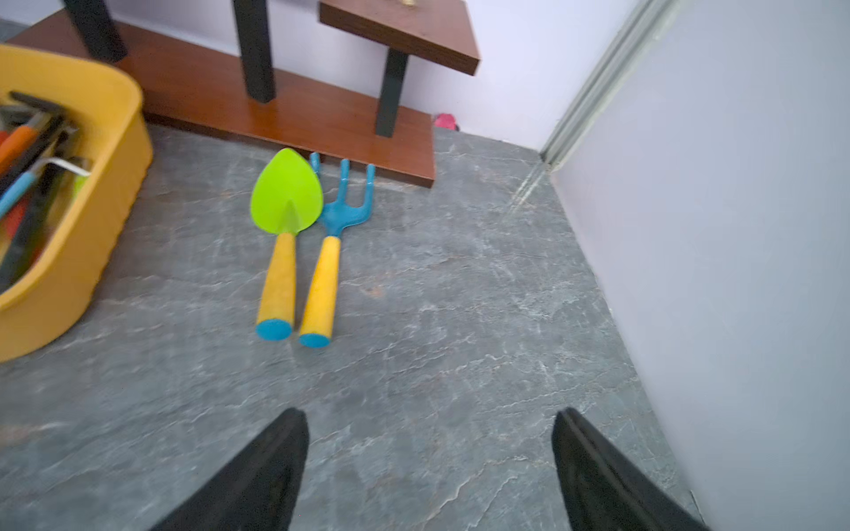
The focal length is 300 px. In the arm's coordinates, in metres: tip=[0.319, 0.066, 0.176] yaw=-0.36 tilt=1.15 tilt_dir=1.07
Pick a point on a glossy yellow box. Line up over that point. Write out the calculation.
Glossy yellow box: pixel (113, 148)
Spot straight below the gripper: (357, 475)
Offset right in the picture ≈ -0.210 m
Offset up in the picture ≈ 0.169 m
Picture right, in the arm's axes = (cos(yaw), sin(yaw)) = (cos(-0.36), sin(-0.36)) = (0.936, -0.352)
Picture up, in the arm's axes = (-sin(yaw), cos(yaw)) = (0.352, 0.936)
Move = offset right × picture right + offset up × picture up = -0.210 × (0.936, -0.352) + 0.169 × (0.352, 0.936) = (-0.137, 0.232) m
Goal = tip + move = (0.319, 0.066) + (-0.137, 0.232) = (0.182, 0.298) m
Distance to move = √((-0.137)² + 0.232²) = 0.269 m
Lined up to begin with (within 0.02 m)? 0.269 ≥ 0.02, so no
